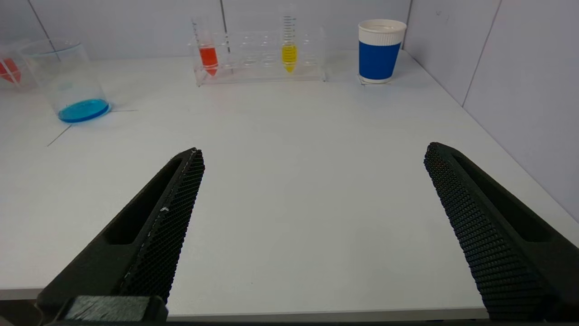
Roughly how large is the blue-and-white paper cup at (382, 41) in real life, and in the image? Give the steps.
Physical span ≈ 10.7 cm
Edge pixels: (382, 19), (382, 83)
Span in the image = 83 - 19 = 64 px
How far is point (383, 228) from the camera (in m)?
0.268
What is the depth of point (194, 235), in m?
0.269
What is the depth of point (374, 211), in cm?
28.5
